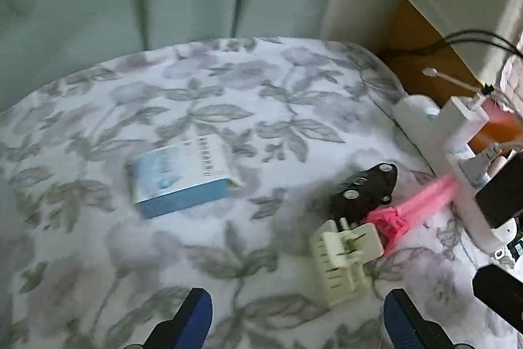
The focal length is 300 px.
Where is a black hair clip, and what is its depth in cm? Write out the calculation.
Pixel: (363, 191)
Opposite edges: (350, 176), (374, 209)
Apparent size = sqrt((374 - 350)^2 + (209 - 176)^2) = 41 px
Real size ≈ 3.1 cm
Distance from the camera = focal length * real size / apparent size = 300 * 3.1 / 41 = 22.7 cm
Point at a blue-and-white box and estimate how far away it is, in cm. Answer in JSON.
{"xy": [182, 181], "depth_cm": 20.0}
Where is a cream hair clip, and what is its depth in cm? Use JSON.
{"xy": [343, 261], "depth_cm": 17.2}
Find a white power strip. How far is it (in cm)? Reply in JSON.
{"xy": [466, 155], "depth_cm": 26.2}
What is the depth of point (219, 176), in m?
0.206
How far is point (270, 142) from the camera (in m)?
0.263
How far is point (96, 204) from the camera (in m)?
0.208
